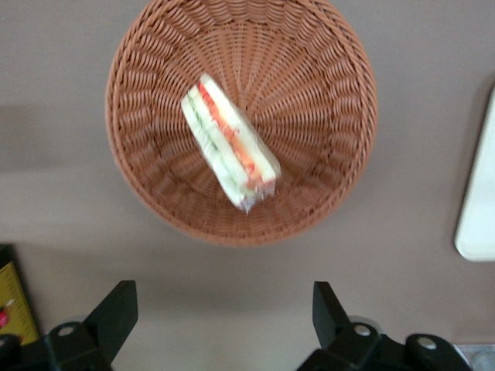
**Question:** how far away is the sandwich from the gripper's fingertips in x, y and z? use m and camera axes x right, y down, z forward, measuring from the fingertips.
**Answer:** (-0.007, -0.096, 0.128)

